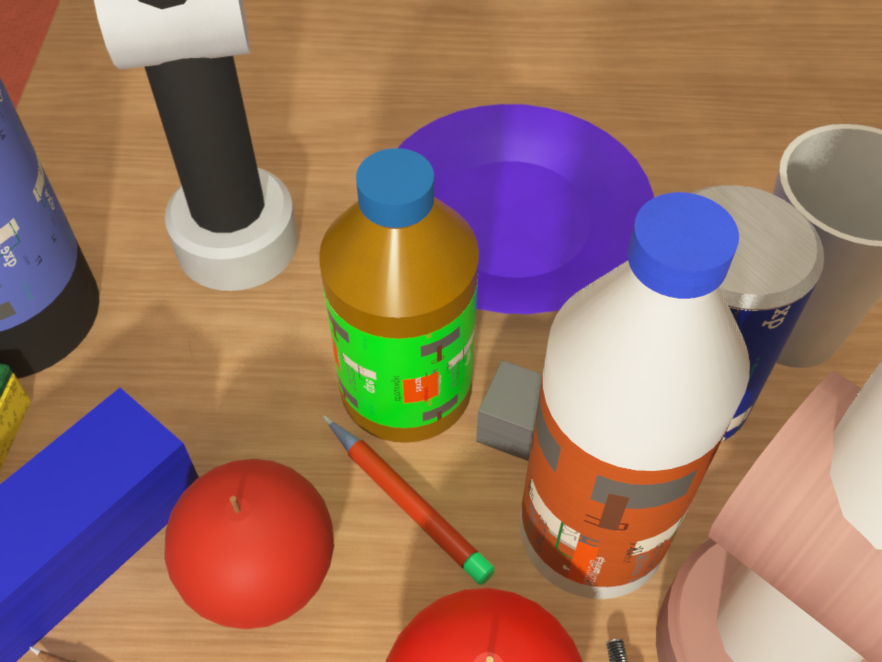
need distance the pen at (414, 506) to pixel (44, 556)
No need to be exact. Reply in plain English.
Roughly 0.16 metres.

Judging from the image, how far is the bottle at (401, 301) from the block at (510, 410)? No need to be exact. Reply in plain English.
approx 0.09 metres

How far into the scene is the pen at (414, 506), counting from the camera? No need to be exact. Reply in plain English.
The camera is 0.45 metres from the pen at (414, 506).

